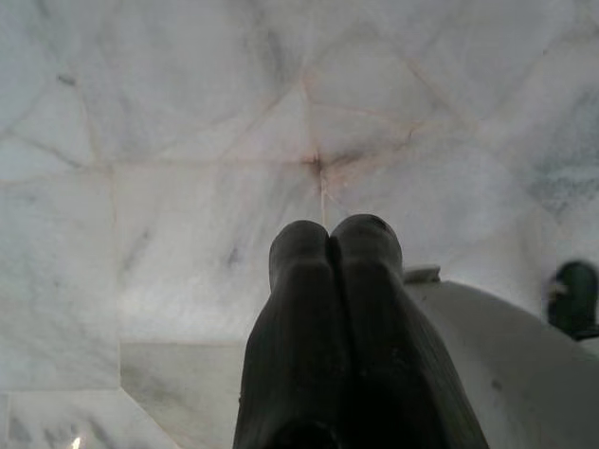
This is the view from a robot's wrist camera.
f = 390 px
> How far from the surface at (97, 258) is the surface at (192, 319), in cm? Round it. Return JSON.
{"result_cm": 19}
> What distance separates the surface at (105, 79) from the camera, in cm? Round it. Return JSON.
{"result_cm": 64}
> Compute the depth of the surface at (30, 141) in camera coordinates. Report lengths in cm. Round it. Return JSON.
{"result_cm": 65}
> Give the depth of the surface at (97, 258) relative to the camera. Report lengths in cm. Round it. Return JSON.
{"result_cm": 66}
